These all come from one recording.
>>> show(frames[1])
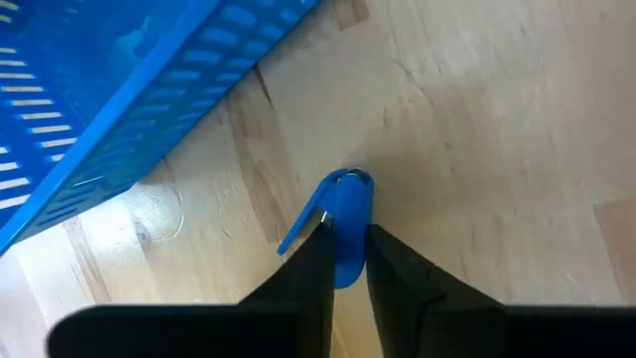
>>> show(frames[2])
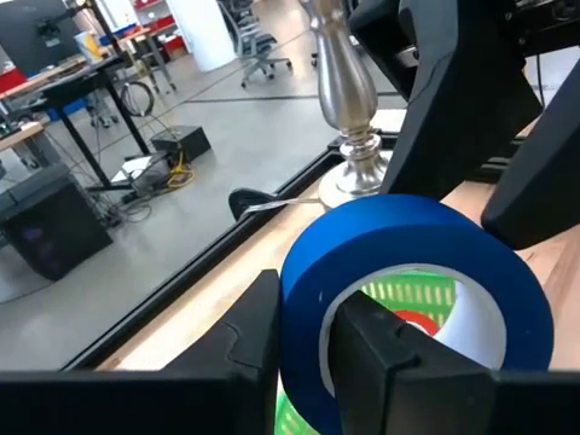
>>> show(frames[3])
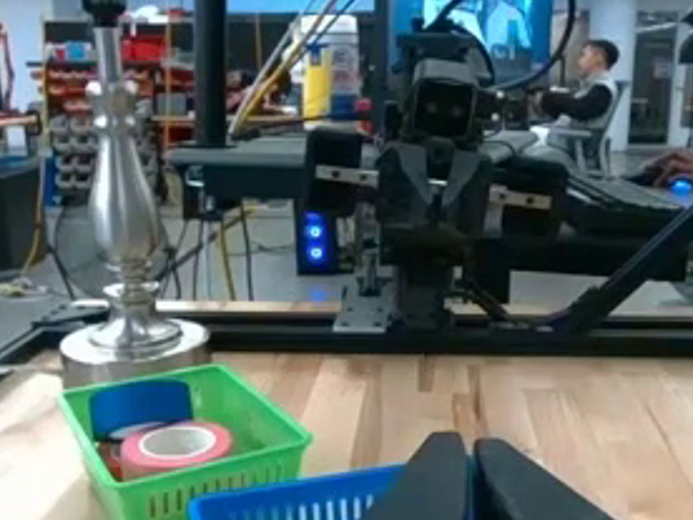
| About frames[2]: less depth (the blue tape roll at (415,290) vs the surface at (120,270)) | the blue tape roll at (415,290) |
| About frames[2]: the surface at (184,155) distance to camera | 3.52 metres |
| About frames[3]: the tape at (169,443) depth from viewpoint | 0.49 metres |
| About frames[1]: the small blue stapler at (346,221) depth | 0.10 metres |
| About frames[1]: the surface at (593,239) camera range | 0.11 metres |
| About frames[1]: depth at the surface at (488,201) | 0.12 metres |
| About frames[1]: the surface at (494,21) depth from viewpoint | 0.11 metres |
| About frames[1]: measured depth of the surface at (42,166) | 0.14 metres |
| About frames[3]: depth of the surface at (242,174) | 0.97 metres |
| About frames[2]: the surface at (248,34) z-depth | 5.23 metres |
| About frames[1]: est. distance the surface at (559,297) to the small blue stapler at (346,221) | 0.08 metres |
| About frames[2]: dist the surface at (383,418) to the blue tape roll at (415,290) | 0.26 metres |
